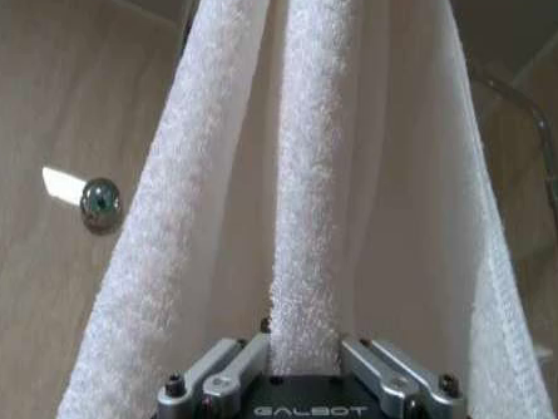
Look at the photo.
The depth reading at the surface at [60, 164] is 94.1 centimetres.
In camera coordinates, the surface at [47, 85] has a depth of 99.7 centimetres.
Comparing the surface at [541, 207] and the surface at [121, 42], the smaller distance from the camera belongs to the surface at [541, 207].
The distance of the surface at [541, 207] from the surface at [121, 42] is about 108.7 centimetres.
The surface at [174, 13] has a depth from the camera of 113.8 centimetres.
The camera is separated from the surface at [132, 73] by 107.7 centimetres.
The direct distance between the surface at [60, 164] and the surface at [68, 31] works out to 30.1 centimetres.
